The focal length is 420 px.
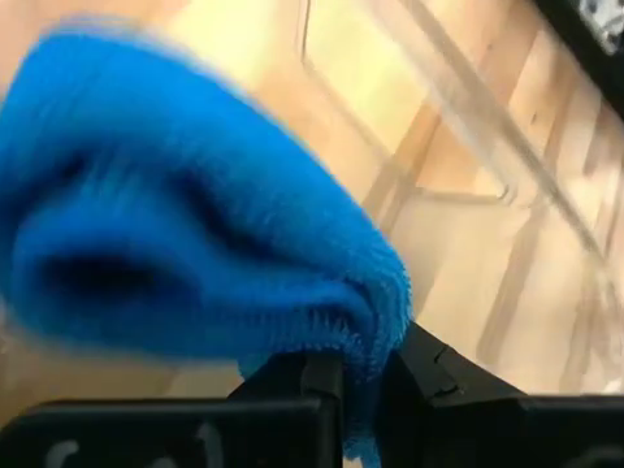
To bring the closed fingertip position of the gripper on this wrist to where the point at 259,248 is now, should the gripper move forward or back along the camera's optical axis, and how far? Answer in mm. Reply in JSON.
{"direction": "back", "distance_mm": 25}

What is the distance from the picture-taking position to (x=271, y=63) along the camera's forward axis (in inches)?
7.84

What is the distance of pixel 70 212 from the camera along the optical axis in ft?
0.27

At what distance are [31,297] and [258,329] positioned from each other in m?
0.05

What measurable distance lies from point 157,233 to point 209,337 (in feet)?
0.08

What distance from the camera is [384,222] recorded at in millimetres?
213

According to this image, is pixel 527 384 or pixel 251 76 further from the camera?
pixel 527 384

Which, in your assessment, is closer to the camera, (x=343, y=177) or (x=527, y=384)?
(x=343, y=177)

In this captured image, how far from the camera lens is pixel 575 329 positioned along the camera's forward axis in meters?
0.28

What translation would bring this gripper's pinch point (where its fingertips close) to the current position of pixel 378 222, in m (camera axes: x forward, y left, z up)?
(0.103, -0.023, 0.026)

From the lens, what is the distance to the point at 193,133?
3.17 inches

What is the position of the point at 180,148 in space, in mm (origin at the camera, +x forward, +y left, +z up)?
(80, 25, 16)

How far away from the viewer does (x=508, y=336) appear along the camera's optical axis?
24.3 centimetres

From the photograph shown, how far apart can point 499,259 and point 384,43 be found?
0.14 m

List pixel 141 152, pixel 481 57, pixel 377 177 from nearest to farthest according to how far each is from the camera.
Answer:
pixel 141 152
pixel 377 177
pixel 481 57

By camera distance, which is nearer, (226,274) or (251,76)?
(226,274)

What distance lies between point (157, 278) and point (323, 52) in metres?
0.17

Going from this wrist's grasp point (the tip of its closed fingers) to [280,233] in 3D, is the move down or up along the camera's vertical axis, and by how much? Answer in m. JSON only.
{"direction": "up", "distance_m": 0.020}

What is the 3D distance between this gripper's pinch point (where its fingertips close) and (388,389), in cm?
3.7

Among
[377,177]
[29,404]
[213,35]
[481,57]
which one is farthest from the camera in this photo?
[481,57]

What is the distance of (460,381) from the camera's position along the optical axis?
0.201 feet

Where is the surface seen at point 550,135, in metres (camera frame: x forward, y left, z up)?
(0.307, -0.175, 0.072)

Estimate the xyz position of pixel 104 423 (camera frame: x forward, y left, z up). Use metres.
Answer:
(0.035, 0.017, -0.016)

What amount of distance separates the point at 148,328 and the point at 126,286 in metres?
0.01

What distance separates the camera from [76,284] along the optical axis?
0.298 ft

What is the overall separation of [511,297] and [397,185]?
10.2cm

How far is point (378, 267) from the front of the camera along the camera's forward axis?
8.3 centimetres
